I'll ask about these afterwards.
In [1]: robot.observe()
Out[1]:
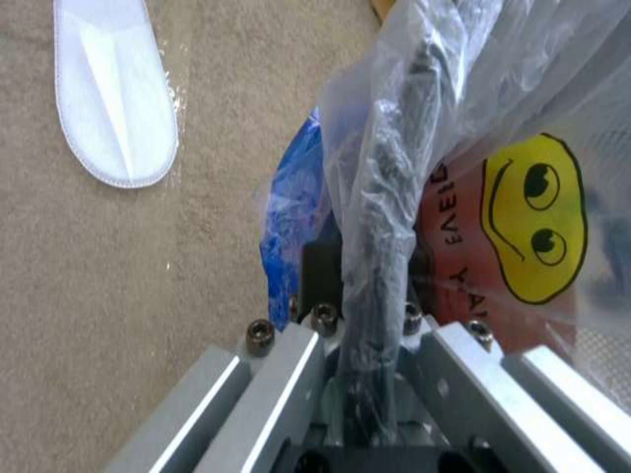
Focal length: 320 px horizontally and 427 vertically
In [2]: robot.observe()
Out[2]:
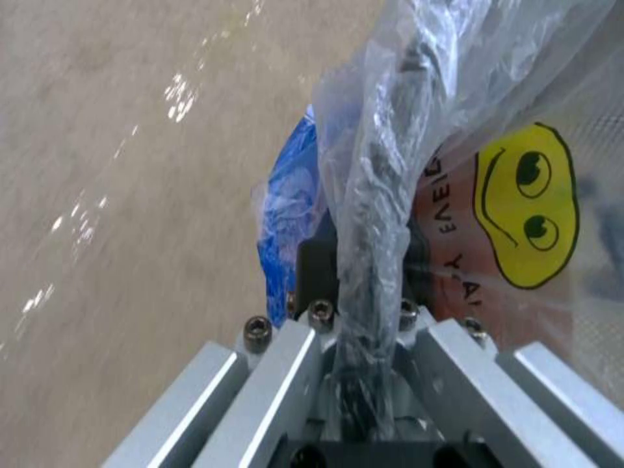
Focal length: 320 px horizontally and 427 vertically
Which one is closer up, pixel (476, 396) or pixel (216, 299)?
Pixel (476, 396).
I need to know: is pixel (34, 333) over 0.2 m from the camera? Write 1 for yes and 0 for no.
1
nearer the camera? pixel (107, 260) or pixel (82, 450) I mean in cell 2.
I'd say pixel (82, 450).
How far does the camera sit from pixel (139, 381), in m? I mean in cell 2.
Close to 0.359 m.
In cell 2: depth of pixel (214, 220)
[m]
About 0.434 m.
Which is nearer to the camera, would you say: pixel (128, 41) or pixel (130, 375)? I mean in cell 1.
Should be pixel (130, 375).
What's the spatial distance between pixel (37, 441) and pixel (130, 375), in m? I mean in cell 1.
Straight line: 0.069 m.
